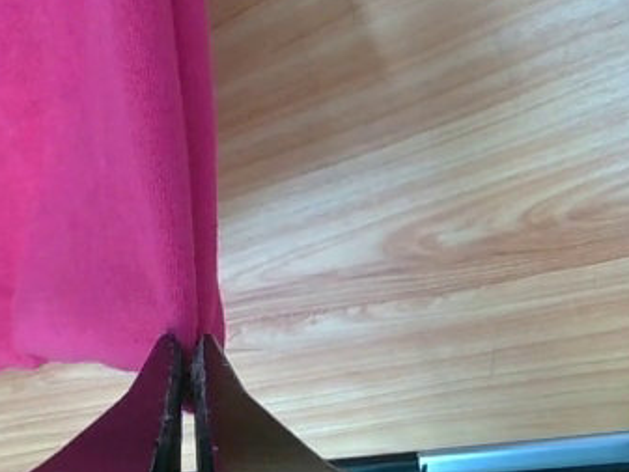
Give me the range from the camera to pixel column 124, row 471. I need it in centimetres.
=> 7.8
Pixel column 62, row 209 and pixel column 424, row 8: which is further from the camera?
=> pixel column 62, row 209
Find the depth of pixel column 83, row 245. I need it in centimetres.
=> 21.5
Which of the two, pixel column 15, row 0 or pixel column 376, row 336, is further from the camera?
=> pixel column 376, row 336
